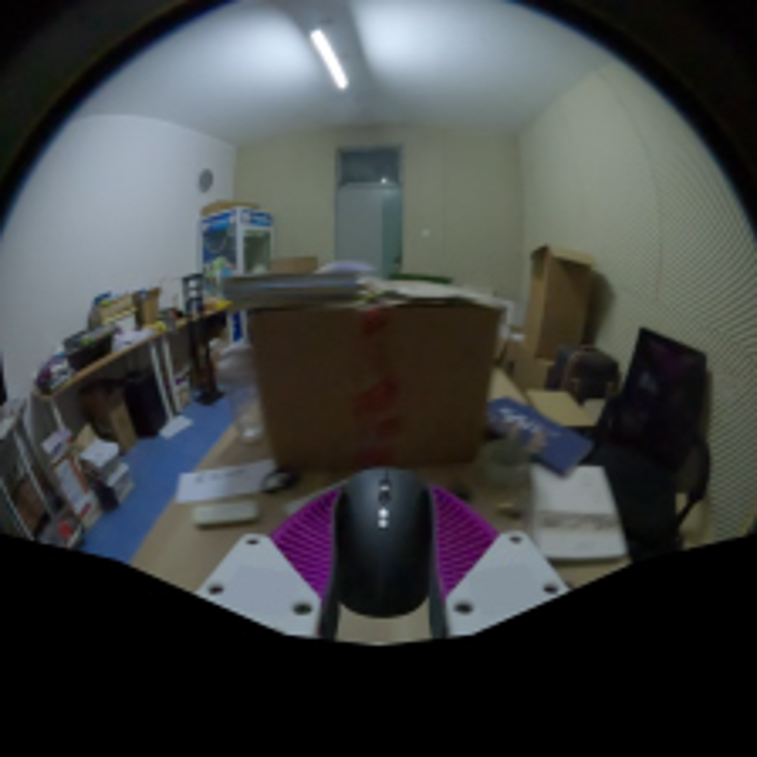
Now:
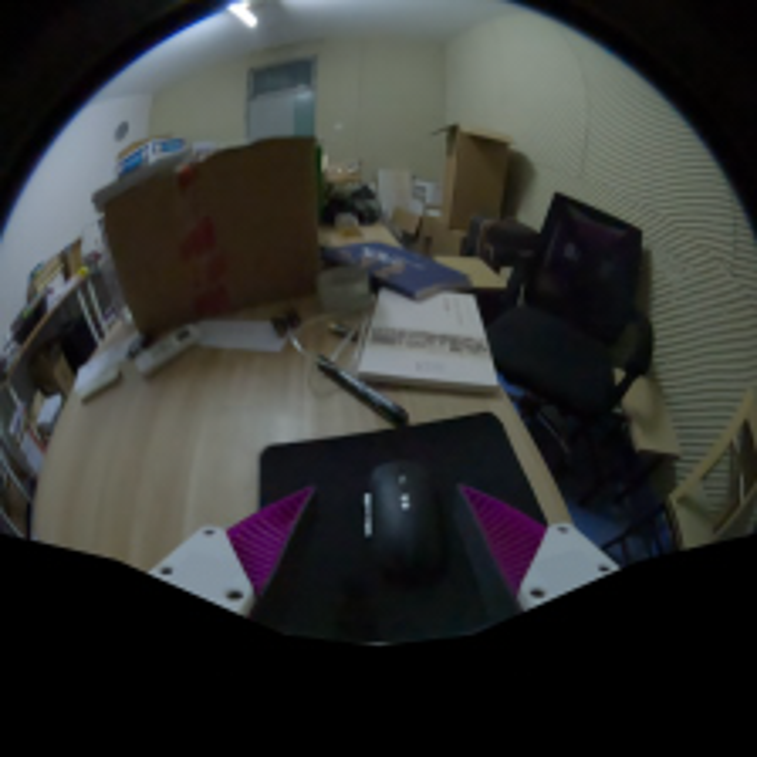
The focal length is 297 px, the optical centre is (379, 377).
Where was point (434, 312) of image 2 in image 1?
[578, 490]
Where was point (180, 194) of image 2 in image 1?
[361, 341]
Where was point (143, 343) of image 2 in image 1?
[286, 481]
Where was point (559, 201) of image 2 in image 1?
[644, 336]
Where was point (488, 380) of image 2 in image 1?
[621, 551]
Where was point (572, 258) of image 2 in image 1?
[653, 394]
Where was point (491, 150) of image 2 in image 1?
[577, 274]
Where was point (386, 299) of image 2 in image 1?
[542, 477]
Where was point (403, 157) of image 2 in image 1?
[486, 271]
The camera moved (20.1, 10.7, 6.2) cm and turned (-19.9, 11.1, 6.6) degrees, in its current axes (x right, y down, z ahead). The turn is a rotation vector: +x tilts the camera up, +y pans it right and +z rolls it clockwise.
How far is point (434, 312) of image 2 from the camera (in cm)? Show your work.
Match in image 1: (578, 490)
Lens distortion: too large to triangulate
Estimated depth ≈ 46.4 cm
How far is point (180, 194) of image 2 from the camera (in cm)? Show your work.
Match in image 1: (361, 341)
Lens distortion: too large to triangulate
Estimated depth ≈ 32.4 cm
